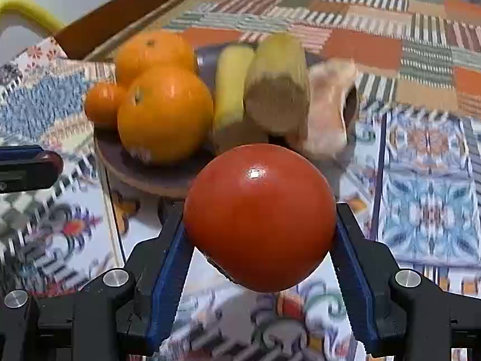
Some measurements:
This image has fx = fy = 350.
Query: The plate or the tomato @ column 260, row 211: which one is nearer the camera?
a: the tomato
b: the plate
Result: a
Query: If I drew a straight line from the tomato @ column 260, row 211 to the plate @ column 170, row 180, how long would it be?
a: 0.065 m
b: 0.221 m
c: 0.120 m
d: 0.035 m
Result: c
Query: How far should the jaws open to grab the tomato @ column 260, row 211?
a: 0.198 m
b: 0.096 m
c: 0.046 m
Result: c
